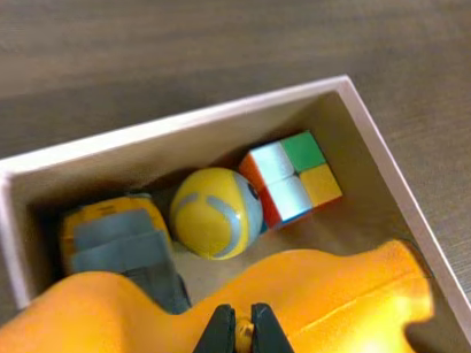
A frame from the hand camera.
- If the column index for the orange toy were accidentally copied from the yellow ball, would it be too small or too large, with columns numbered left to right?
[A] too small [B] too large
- [B] too large
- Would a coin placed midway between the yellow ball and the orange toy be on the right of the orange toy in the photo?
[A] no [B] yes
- [B] yes
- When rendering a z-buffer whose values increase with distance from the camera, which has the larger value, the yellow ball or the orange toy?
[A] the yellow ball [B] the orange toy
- [A] the yellow ball
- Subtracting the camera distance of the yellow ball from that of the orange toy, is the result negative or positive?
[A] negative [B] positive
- [A] negative
